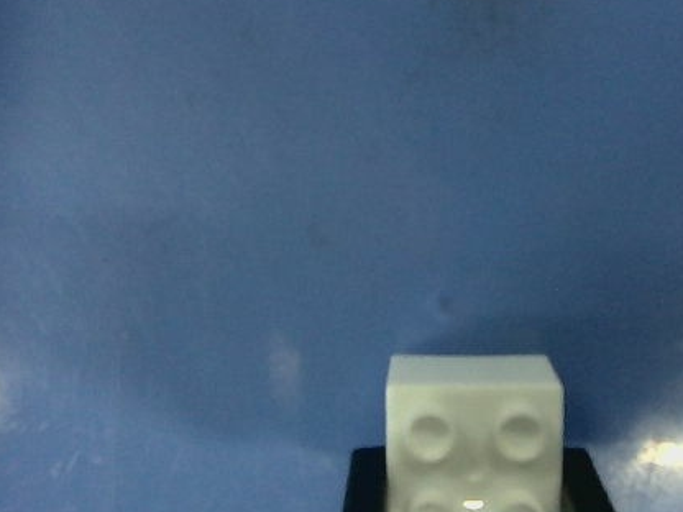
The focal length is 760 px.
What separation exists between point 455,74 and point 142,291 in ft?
0.257

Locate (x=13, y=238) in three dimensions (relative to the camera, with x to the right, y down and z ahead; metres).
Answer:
(-0.067, -0.004, 0.165)

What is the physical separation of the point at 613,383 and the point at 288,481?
0.071 metres

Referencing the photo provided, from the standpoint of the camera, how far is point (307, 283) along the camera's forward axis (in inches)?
6.23

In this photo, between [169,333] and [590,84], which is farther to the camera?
[169,333]

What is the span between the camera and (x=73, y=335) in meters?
0.167

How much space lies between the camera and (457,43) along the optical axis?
0.146 m

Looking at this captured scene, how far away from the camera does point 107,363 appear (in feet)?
0.547

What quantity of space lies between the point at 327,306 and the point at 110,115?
58mm

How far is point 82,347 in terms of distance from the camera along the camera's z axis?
0.548ft

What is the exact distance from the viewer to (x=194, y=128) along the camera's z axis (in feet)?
0.511

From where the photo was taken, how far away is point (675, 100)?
0.142m

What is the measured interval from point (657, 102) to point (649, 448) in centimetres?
7.1

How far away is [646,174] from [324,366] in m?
0.076

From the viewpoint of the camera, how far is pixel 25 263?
165mm

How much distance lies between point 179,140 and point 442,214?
5.5 cm

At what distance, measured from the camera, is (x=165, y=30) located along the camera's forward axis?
15.3cm

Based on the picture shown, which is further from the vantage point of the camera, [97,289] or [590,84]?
[97,289]

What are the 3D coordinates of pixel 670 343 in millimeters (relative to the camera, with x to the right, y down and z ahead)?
(67, 18, 150)

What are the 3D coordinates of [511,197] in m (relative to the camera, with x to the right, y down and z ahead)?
(0.034, -0.012, 0.150)
